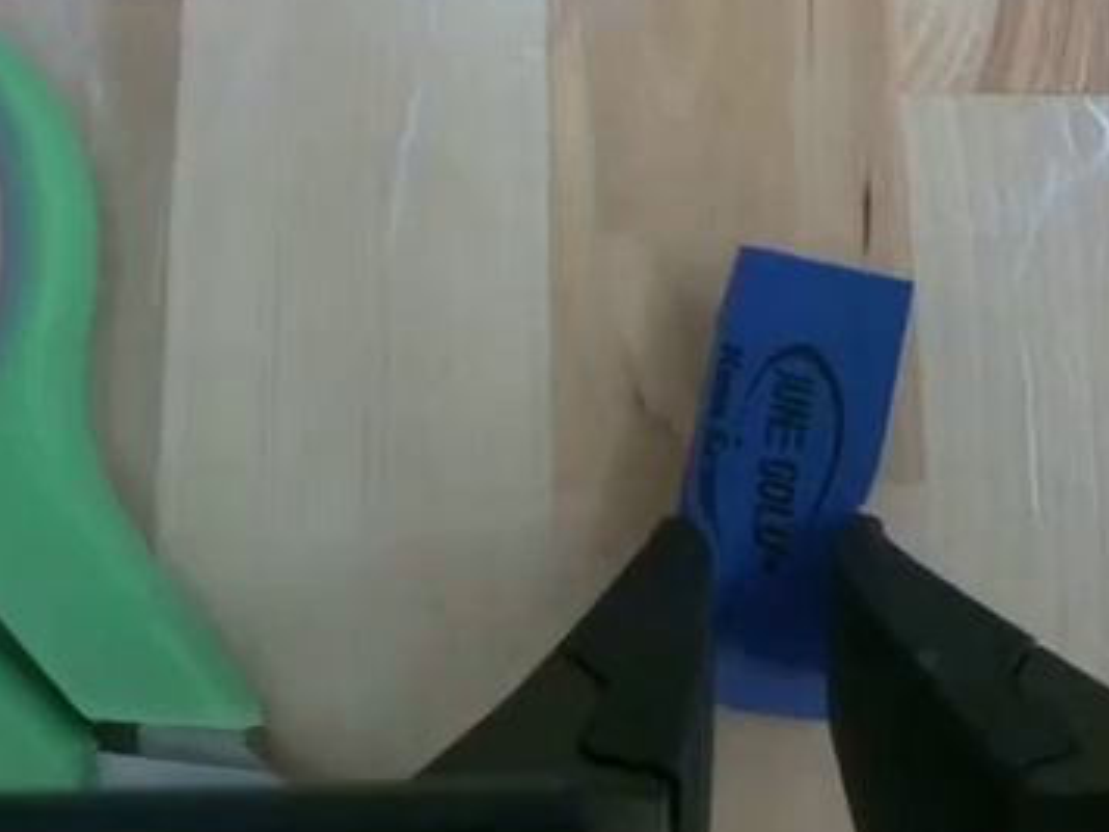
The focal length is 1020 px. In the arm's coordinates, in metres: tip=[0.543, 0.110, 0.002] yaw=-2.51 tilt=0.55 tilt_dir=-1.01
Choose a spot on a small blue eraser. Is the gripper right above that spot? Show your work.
Small blue eraser: at (792, 472)
Where the gripper would land: (796, 563)
Error right in the image ≈ -0.002 m
Error up in the image ≈ 0.009 m
Image right, in the arm's axes = (cos(yaw), sin(yaw)) = (cos(-2.51), sin(-2.51)) = (-0.807, -0.590)
Image up, in the arm's axes = (-sin(yaw), cos(yaw)) = (0.590, -0.807)
Move = error right × image right + error up × image up = -0.002 × (-0.807, -0.590) + 0.009 × (0.590, -0.807) = (0.007, -0.006) m
New position = tip + move = (0.543, 0.110) + (0.007, -0.006) = (0.550, 0.104) m
Length of the move = √(0.007² + (-0.006)²) = 0.009 m
Lined up (within 0.02 m)? 0.009 < 0.02, so yes
